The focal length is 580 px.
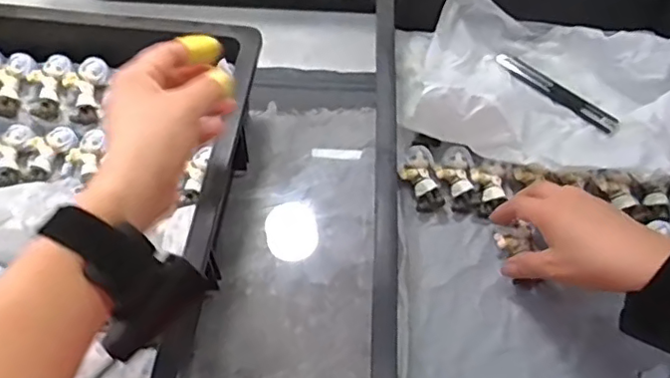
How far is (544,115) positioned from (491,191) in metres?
0.09

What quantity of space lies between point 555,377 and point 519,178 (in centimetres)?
17.7

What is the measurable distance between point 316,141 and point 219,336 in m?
0.22

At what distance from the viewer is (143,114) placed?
0.33 m

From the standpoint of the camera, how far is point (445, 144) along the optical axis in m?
0.54

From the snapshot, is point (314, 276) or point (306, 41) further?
point (306, 41)

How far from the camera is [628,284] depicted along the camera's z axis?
0.37 meters

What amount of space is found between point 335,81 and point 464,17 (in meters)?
0.15

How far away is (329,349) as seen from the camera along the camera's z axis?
46.5cm

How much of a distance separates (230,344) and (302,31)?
37.1 centimetres

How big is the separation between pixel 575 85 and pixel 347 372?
0.35 metres

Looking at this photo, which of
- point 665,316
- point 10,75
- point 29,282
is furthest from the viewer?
point 10,75

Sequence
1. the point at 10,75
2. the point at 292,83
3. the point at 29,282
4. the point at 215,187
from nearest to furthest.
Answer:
the point at 29,282, the point at 215,187, the point at 10,75, the point at 292,83

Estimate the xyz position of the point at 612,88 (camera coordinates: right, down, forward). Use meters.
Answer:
(0.260, -0.093, 0.546)

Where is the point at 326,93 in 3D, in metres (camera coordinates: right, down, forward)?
(-0.010, -0.104, 0.640)

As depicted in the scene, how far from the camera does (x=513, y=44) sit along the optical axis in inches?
23.15

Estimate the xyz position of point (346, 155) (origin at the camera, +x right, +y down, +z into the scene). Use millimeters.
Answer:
(12, -33, 571)

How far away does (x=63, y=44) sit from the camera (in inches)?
22.45

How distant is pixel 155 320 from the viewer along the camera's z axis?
348 mm

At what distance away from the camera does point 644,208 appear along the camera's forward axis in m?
0.50

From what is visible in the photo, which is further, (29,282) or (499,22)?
(499,22)

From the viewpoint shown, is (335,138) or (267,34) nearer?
(335,138)

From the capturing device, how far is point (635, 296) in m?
0.38
